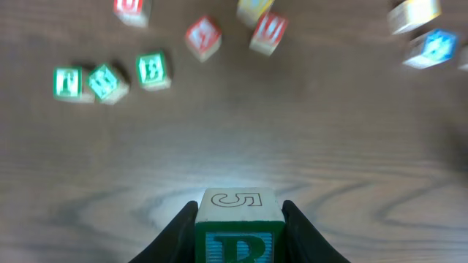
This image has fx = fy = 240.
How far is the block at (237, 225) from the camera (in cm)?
7.6
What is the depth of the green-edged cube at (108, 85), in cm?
25.9
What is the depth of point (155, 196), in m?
0.293
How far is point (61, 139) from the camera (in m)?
0.286
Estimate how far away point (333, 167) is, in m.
0.306
